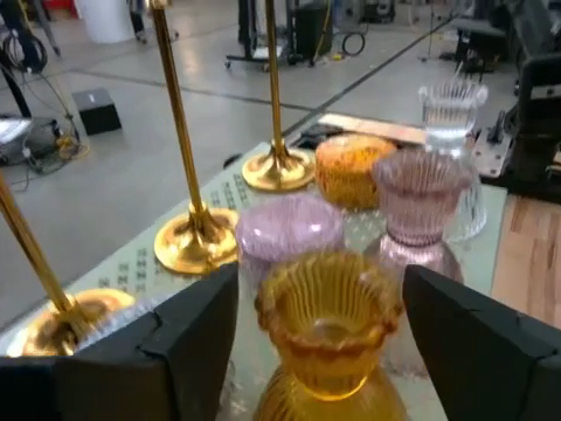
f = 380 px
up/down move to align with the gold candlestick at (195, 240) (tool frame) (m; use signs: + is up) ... -0.042
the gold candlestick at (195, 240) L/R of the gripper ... left
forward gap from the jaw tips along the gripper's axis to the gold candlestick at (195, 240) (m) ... 0.124
